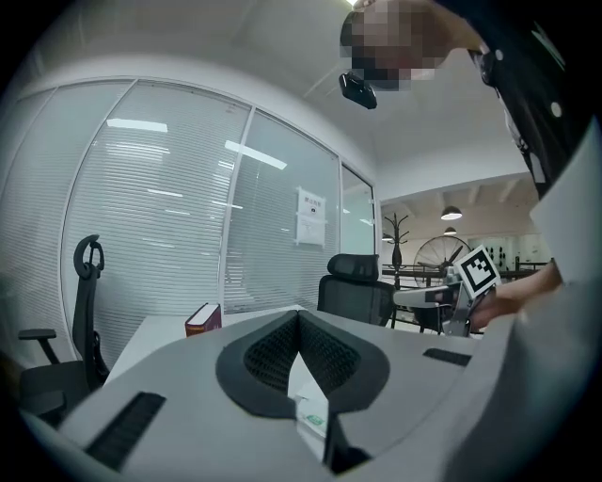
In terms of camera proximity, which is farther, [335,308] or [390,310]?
[335,308]

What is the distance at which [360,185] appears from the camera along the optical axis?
1.899 meters

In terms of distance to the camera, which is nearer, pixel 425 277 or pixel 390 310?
pixel 390 310

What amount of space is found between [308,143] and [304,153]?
0.588 feet

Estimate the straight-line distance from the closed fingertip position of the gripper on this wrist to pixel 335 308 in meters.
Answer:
0.849

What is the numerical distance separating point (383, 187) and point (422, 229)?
226.5cm

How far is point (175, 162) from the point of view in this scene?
63.2 centimetres

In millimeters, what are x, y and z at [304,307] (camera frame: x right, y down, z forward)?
(51, 547, 1129)

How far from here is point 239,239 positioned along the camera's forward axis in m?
0.863

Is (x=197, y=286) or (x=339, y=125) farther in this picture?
(x=339, y=125)

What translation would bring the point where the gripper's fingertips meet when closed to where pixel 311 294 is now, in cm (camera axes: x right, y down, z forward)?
(11.0, 39.7, 107.6)

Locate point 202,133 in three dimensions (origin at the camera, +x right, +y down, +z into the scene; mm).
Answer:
(-649, -742, 717)

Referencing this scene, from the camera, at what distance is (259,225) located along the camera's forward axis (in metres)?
0.945

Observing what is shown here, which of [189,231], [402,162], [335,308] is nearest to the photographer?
[189,231]

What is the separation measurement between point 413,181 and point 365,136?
1197 millimetres

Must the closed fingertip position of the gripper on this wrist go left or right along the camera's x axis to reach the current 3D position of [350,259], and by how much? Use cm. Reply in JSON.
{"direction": "right", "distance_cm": 31.3}

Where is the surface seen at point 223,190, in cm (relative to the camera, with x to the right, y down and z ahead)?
(-47.3, -32.7, 81.1)

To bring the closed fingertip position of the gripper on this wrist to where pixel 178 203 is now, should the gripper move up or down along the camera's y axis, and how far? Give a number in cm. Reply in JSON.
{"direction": "up", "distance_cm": 27.3}

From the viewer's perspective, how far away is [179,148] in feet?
2.089

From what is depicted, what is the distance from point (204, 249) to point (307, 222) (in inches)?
30.98

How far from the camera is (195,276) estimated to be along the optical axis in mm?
698

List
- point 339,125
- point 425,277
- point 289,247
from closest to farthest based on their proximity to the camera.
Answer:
point 289,247, point 425,277, point 339,125

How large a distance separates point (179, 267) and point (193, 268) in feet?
0.263

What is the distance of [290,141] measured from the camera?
113.9 cm

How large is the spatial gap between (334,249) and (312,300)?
0.539 m

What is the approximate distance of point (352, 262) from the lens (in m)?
0.818

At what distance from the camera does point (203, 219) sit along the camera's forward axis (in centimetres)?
74.1
